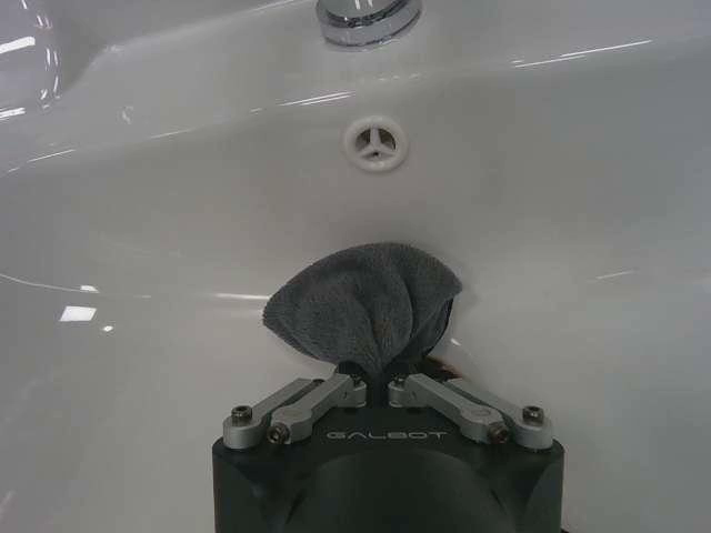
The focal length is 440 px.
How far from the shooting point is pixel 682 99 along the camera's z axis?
6.41 inches

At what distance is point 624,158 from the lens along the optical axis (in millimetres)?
182

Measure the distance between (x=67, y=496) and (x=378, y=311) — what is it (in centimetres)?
21.6

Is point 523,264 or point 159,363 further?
point 159,363

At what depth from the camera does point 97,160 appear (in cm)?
22.0

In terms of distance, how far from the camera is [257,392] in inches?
9.64

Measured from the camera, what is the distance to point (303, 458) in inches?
4.22

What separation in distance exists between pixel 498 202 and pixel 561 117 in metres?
0.047

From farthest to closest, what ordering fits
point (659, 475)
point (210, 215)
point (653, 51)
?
point (210, 215) > point (659, 475) > point (653, 51)

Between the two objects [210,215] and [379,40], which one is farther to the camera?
[210,215]

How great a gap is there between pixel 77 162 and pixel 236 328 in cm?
12.2

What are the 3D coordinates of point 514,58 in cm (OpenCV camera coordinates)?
(6.7, -8.5, 17.3)

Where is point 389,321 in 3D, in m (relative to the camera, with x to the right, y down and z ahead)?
(0.017, 0.022, 0.183)

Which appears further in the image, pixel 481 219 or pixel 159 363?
pixel 159 363

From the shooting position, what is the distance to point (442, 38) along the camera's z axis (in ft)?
0.620

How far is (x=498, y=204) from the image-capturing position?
21.0 centimetres

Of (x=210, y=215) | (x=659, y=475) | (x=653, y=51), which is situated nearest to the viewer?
(x=653, y=51)

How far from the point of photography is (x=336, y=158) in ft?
0.677

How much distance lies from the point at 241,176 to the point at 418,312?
4.38 inches

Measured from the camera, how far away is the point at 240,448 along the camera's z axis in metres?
0.111

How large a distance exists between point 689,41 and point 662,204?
0.066 metres

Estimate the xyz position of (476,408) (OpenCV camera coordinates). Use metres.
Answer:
(0.037, 0.040, 0.125)

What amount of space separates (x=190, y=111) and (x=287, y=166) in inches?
2.23
